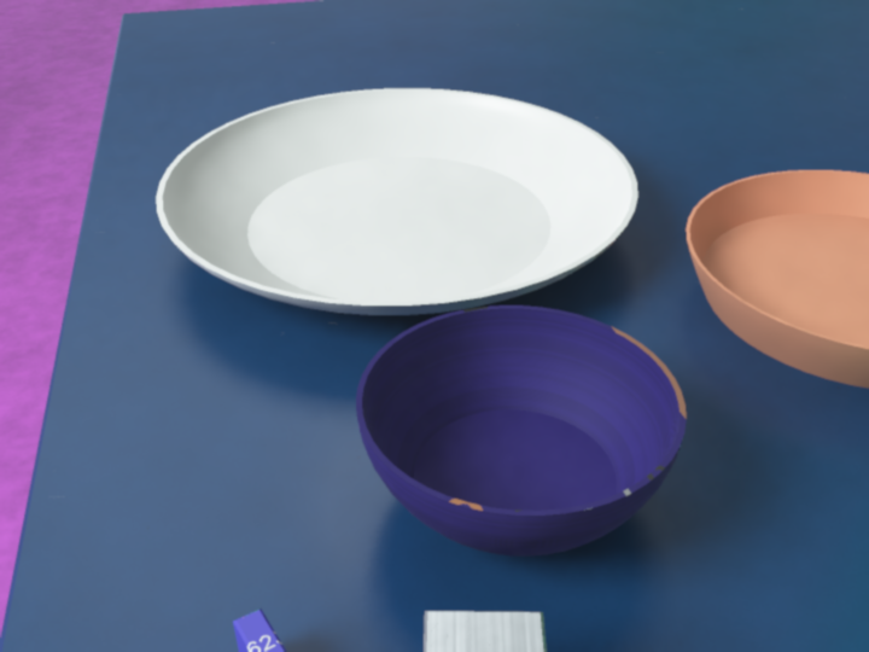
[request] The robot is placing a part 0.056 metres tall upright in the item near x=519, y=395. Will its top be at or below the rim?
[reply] No.
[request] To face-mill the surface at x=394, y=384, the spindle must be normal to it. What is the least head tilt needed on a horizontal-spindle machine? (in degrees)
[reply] 20
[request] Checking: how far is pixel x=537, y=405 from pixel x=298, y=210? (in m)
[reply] 0.190
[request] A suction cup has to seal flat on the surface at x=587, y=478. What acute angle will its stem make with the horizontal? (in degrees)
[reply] 90
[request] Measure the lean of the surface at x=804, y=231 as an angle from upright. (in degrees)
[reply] 90
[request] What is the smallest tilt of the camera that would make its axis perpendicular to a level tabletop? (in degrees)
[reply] 55
